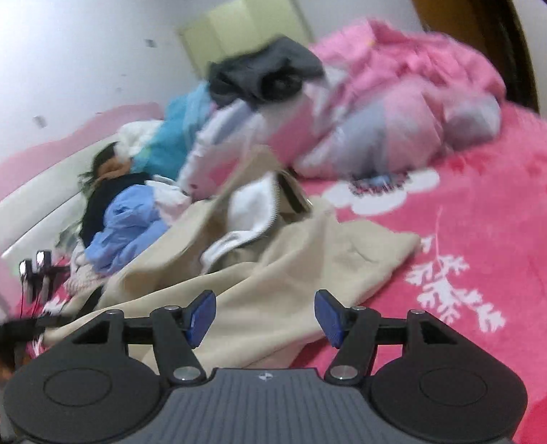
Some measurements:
- distance between the dark grey garment at x=261, y=74 and the heaped pink-and-white quilt at x=376, y=128 (cm): 25.9
- nearer item, the dark grey garment at x=261, y=74 vs pixel x=211, y=182: dark grey garment at x=261, y=74
- the heaped pink-and-white quilt at x=376, y=128 z-depth (cm): 46.8
- measured distance pixel x=230, y=17 to pixel x=309, y=69 (cm): 190.2
- depth to pixel x=230, y=17 (cm): 175.1
- pixel x=158, y=430 vs pixel x=309, y=69 closest: pixel x=158, y=430
